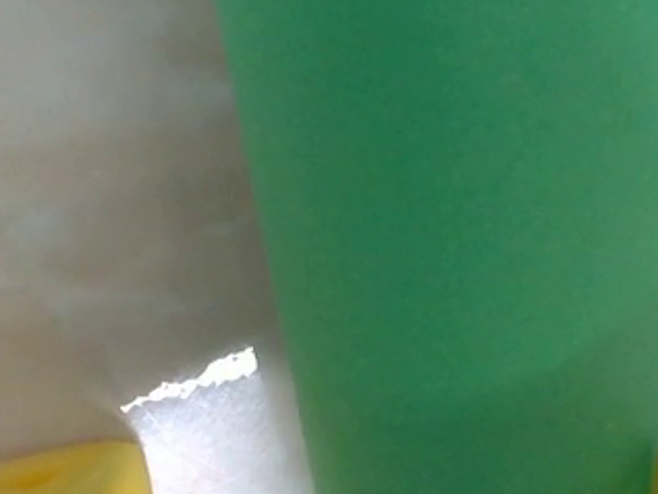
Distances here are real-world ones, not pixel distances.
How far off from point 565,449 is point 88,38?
2.76 inches

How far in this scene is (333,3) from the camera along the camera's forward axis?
0.073 metres

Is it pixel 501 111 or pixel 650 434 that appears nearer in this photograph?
pixel 501 111

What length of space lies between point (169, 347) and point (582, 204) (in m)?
0.047

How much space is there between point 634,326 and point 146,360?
5.6 cm

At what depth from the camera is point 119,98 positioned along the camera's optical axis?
0.078 metres

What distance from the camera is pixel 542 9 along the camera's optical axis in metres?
0.077

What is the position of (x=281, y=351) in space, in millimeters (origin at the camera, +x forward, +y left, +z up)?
(95, 5, -12)

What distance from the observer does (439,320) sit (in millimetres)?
87

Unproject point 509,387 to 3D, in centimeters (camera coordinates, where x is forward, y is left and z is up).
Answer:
(9.1, -2.0, -1.5)

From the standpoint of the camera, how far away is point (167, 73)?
0.258 ft

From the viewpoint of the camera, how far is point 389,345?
0.290 ft

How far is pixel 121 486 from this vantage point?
0.090 meters

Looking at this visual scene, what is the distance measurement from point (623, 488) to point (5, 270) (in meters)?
0.079

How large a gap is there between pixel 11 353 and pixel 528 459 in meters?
0.058

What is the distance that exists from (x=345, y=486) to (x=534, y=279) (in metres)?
0.034

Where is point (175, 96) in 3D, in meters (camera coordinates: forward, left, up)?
(0.080, 0.015, 0.015)

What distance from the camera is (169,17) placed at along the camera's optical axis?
7.6cm

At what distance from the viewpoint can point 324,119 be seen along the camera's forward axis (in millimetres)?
79

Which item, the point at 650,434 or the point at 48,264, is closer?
the point at 48,264
